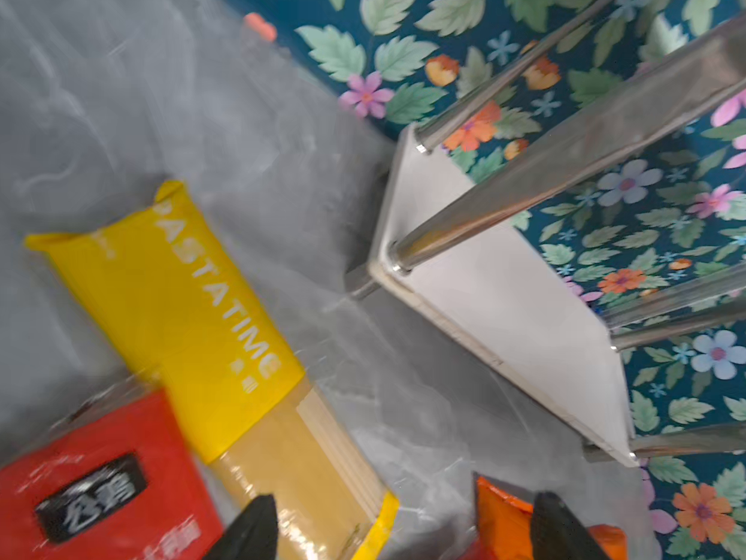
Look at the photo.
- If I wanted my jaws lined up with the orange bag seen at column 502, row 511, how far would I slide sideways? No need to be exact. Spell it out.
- Right eighty-six millimetres
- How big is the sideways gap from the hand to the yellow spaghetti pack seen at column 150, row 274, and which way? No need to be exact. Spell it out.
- Left one hundred fifty-five millimetres
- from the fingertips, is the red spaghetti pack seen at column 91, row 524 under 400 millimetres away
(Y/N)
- Y
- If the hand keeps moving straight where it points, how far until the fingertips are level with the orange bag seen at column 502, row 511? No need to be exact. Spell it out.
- One hundred ninety-one millimetres
